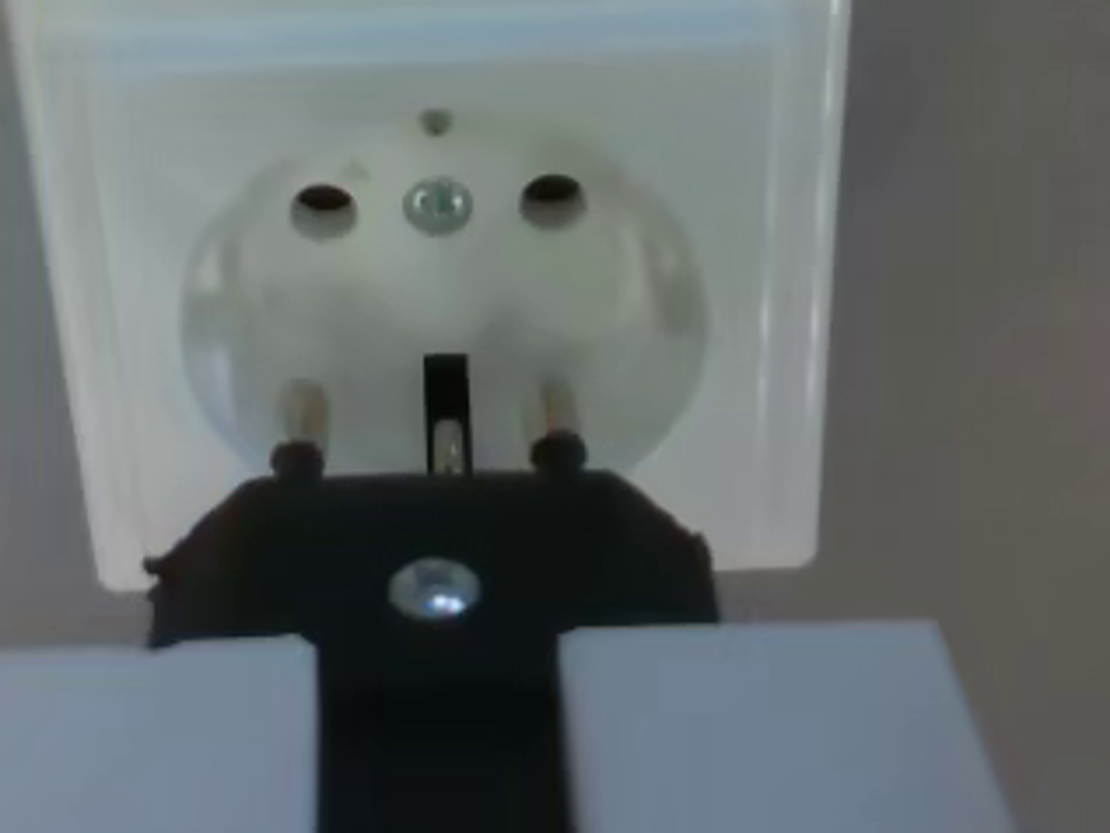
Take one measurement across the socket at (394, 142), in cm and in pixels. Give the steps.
Physical span ≈ 5.8 cm
Opposite edges: (32, 156), (837, 125)
Apparent span = sqrt((837 - 32)^2 + (156 - 125)^2) = 806 px
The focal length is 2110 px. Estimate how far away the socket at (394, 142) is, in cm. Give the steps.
Depth = focal length * physical span / apparent span = 2110 * 5.8 / 806 = 15.2 cm
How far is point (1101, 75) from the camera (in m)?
0.206
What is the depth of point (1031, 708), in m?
0.250
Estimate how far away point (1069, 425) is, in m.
0.228
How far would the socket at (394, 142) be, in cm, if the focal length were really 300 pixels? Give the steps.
Depth = focal length * physical span / apparent span = 300 * 5.8 / 806 = 2.2 cm
